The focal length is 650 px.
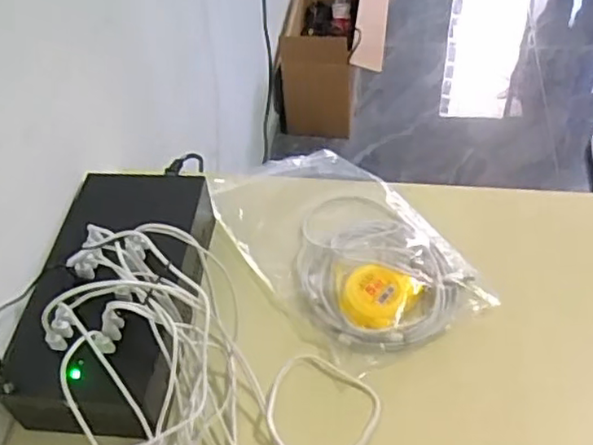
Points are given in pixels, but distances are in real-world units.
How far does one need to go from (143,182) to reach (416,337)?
343 millimetres

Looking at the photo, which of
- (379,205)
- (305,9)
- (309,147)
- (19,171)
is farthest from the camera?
(305,9)

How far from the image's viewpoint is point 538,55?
215.4cm

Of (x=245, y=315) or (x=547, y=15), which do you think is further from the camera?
(x=547, y=15)

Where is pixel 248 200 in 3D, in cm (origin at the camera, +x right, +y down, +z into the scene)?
(-5.9, -2.7, 78.9)

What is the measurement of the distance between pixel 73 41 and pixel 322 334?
0.831m

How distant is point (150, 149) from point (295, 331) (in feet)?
2.690

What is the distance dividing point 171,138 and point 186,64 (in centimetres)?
15.8

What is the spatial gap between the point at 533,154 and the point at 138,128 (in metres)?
1.083

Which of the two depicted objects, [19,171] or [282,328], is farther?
[19,171]

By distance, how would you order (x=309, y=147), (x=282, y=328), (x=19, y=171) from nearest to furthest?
(x=282, y=328)
(x=19, y=171)
(x=309, y=147)

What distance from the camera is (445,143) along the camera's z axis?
178.7 cm

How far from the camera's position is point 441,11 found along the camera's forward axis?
2403 mm

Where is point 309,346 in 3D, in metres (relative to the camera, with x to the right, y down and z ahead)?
(0.013, 0.125, 0.651)

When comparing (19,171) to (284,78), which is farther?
(284,78)

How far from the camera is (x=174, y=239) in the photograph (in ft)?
2.025

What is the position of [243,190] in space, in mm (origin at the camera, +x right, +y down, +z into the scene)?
(-66, -40, 799)

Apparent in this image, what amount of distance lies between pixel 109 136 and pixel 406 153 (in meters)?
0.815

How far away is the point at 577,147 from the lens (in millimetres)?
1836

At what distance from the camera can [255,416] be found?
61.0 cm

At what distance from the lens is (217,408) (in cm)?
60.8

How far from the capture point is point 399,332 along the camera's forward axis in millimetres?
638

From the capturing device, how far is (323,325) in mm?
662
